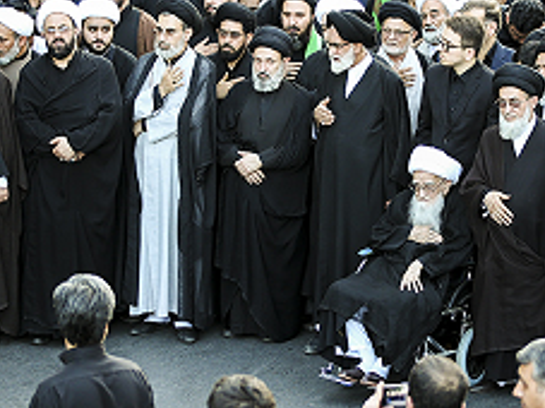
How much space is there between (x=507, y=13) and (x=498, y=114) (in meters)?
1.40

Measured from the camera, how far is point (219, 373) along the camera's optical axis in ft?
27.1

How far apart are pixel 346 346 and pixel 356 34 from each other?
181 cm

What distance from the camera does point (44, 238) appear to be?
8.76 meters

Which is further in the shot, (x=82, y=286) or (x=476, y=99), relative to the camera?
(x=476, y=99)

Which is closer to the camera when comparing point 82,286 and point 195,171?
point 82,286

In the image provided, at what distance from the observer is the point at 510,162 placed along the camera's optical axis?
7.80 m

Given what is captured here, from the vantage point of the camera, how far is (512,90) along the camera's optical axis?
7.67 metres

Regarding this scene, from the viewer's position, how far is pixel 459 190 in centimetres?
795

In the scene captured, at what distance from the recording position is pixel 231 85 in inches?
343

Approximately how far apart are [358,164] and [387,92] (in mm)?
450

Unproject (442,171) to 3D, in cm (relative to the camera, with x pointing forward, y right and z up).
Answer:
(781, 91, 17)

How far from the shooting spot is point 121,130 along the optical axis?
28.7 feet

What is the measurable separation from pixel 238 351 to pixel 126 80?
1.86 m

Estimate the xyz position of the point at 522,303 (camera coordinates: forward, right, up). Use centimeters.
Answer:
(785, 134, -54)

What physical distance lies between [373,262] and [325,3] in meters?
2.07

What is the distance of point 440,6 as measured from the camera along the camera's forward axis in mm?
9213

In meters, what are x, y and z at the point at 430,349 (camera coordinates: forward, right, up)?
(8.09, 0.87, -0.80)

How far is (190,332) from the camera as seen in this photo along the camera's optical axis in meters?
8.77

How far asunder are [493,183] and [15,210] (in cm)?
283

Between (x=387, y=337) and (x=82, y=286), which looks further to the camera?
(x=387, y=337)
